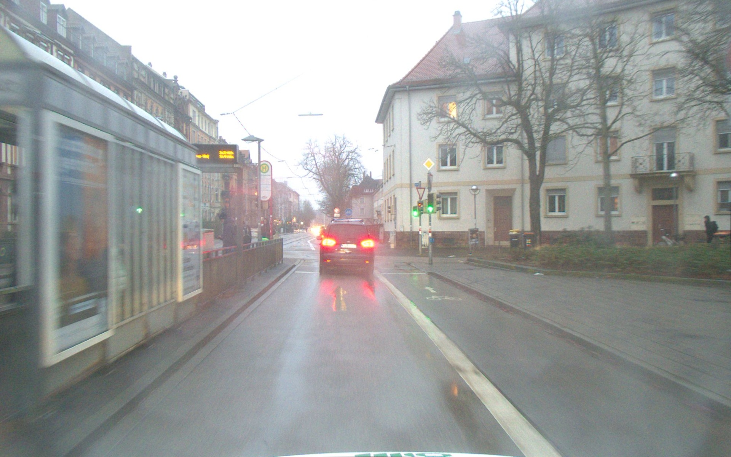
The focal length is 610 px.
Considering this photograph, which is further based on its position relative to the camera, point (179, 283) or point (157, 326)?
point (179, 283)

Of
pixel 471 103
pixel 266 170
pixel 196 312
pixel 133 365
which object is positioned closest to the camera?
pixel 133 365

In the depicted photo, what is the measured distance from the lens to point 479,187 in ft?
129

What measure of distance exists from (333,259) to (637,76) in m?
14.4

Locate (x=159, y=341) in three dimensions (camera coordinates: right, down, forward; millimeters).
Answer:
(-2629, 1376, 7626)

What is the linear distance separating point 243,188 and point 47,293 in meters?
9.63

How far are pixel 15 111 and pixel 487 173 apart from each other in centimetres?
3599

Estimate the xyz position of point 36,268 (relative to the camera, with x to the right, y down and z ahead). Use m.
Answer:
(-2.54, 0.32, 4.66)

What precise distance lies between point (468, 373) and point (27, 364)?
410cm

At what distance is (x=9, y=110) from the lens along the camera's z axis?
15.2 ft

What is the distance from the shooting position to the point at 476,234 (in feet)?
121

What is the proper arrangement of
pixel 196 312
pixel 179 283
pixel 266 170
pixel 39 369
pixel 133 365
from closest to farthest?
pixel 39 369
pixel 133 365
pixel 179 283
pixel 196 312
pixel 266 170

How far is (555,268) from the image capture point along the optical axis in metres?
17.5

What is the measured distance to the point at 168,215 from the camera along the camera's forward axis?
26.8ft

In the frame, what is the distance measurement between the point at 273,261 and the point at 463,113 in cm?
2248

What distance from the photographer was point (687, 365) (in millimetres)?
6097

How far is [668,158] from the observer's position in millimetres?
5954

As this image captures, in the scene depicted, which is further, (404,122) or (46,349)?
(404,122)

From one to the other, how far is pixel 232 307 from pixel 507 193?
99.6 ft

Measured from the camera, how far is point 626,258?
51.5 ft

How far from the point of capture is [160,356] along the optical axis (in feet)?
22.2

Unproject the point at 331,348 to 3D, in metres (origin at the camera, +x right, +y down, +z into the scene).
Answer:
(-0.50, 1.46, 7.62)
